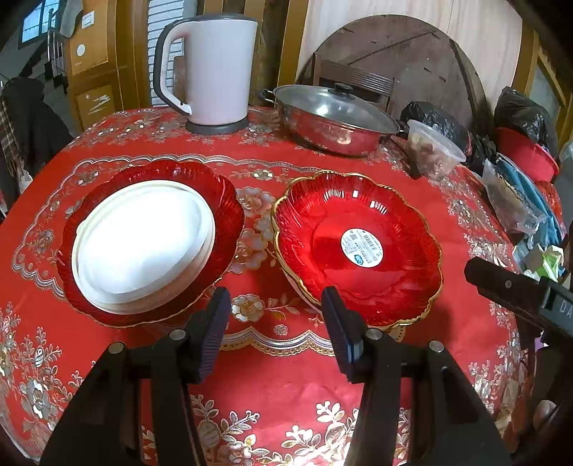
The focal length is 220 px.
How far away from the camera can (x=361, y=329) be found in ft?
0.260

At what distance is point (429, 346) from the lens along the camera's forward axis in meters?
0.063

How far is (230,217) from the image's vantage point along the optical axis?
0.197m

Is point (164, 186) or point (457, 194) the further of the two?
point (457, 194)

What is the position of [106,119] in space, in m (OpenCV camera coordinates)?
(-0.521, -0.357, 0.460)

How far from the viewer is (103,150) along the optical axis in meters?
0.340

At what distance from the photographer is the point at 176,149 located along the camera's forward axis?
345 mm

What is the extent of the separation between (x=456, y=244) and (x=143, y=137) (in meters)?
0.633

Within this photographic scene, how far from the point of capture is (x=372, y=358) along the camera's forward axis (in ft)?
0.215

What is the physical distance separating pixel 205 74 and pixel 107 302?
38.0 centimetres

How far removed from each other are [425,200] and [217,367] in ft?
1.383

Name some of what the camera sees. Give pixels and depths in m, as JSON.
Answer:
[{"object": "red floral tablecloth", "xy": [287, 387], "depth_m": 0.148}]

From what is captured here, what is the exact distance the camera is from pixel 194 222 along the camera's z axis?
0.191 meters

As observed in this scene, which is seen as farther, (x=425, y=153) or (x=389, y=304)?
(x=425, y=153)

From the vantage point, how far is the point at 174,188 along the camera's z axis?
8.05 inches

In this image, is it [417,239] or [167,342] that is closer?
[167,342]

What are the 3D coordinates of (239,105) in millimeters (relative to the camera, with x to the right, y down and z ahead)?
(-71, -256, 379)

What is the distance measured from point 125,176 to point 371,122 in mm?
470
